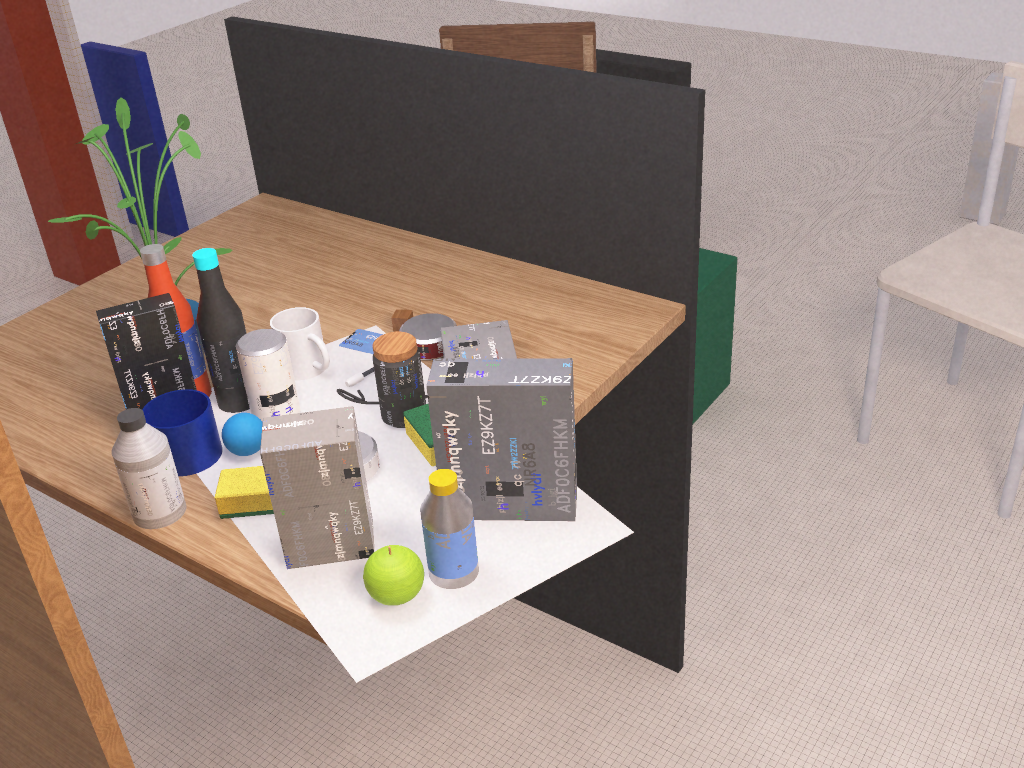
Q1. The mug located at (190, 438) or the point at (395, 238), which one's closer? Return JSON.
A1. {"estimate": "mug located at (190, 438)"}

Q2. depth from camera for the jar located at (397, 376)
Measure in feet. Return JSON.
A2. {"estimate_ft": 5}

Q3. Need depth of the can located at (267, 373) from the camera. Measure in feet. Return JSON.
A3. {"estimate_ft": 5}

